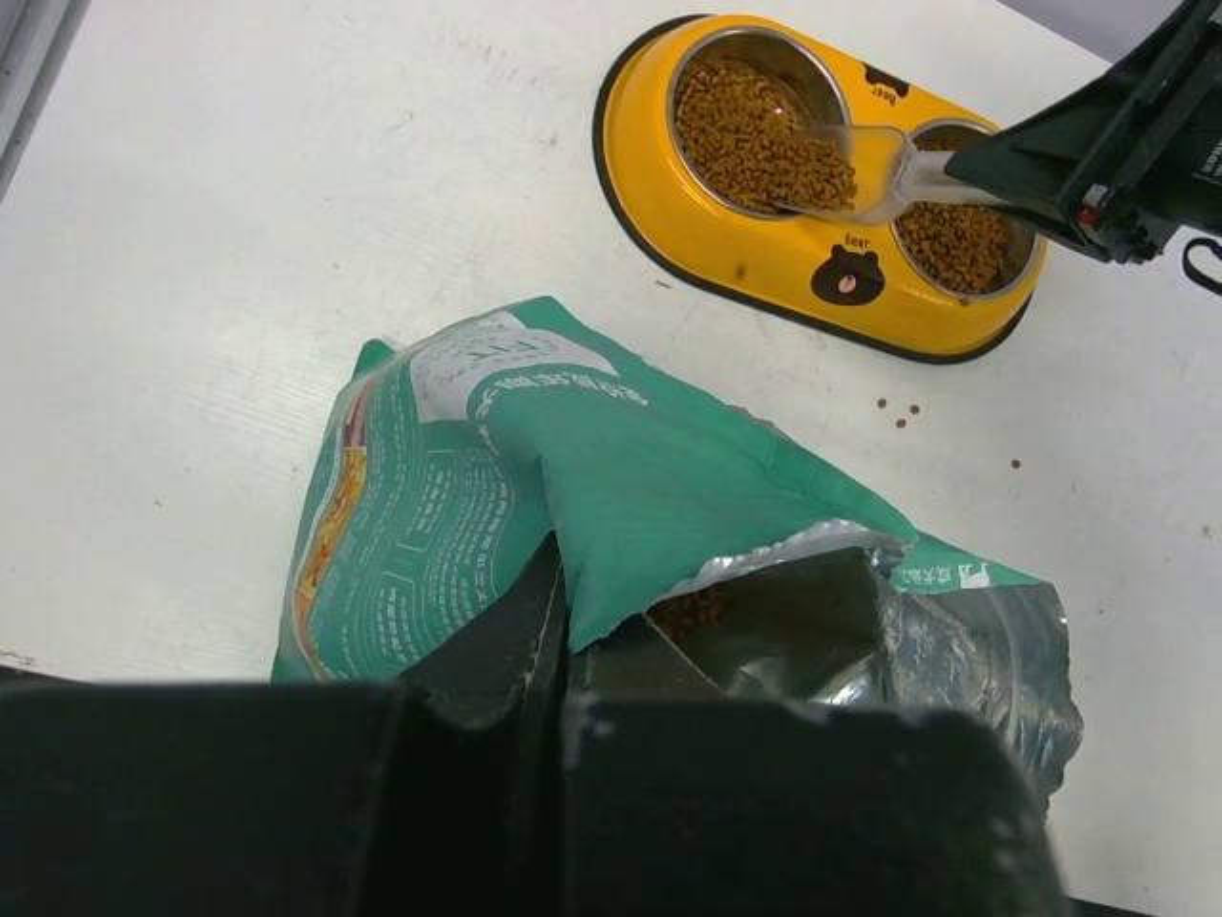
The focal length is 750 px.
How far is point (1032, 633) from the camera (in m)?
0.17
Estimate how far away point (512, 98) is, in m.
0.51
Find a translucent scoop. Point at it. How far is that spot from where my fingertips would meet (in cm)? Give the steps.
Where the fingertips would meet: at (581, 553), depth ≈ 14.9 cm
Translucent scoop: at (898, 176), depth ≈ 44.9 cm
Ahead = object depth - fingertip depth = 44.9 - 14.9 = 30.0 cm
Right of the fingertips ≈ 18.1 cm
Down from the fingertips ≈ -19.2 cm
Distance = √(ahead² + right² + down²) = √(30.0² + 18.1² + (-19.2)²) = 40.0 cm
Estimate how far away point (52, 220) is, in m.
0.43
